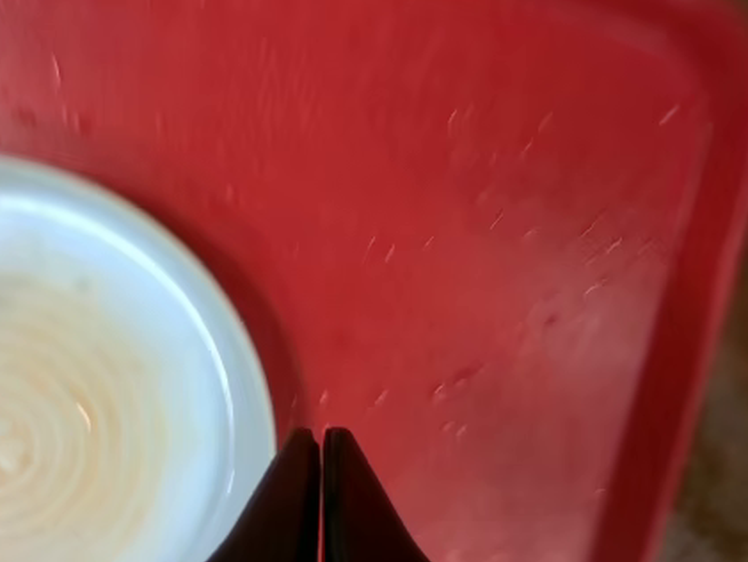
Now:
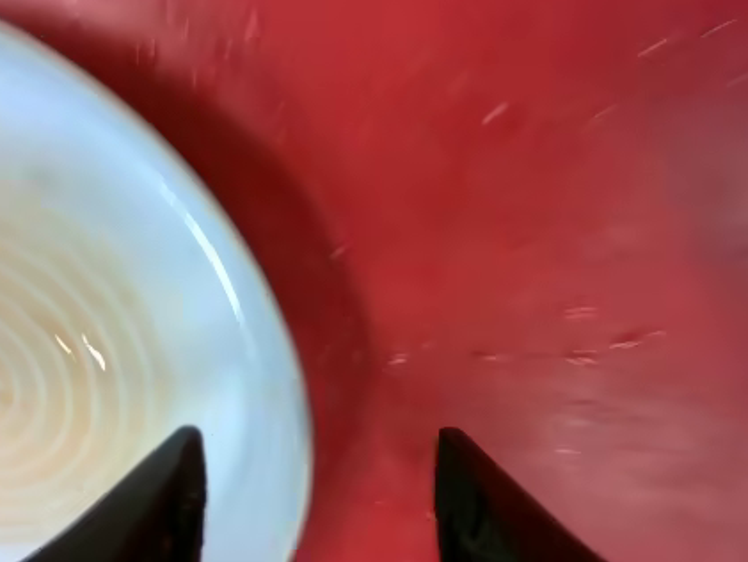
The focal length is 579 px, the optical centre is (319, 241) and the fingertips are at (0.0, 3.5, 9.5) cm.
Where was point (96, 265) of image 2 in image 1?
[113, 341]
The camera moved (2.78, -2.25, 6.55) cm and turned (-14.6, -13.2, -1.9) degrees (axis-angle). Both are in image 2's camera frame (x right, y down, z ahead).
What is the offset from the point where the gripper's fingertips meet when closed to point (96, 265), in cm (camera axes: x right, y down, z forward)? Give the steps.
Match in image 1: (113, 341)
Lens distortion: small
Without the rotation = (113, 341) rotated by (14.6, 13.2, 1.9) degrees = (255, 186)
Parallax in x = 255 - 96 = 159 px
Pixels from centre = 255 - 319 = -64 px
Depth = (focal length * move right - pixels from centre * move ahead) / parallax = (579 * 2.78 - (-64) * 6.55) / 159 = (1609.62 - (-419.2)) / 159 = 2028.82 / 159 = 12.8 cm
Right of the camera = (x - centre x) * depth / focal length = (96 - 319) * 12.8 / 579 = -4.9 cm
Down from the camera = (y - centre y) * depth / focal length = (265 - 241) * 12.8 / 579 = 0.5 cm
From the fingertips = (right, down, depth) - fingertips = (-4.9, 0.5, 12.8) - (0.0, 3.5, 9.5) = (-4.9, -3.0, 3.3) cm
Would closing now pinch that exact spot? no
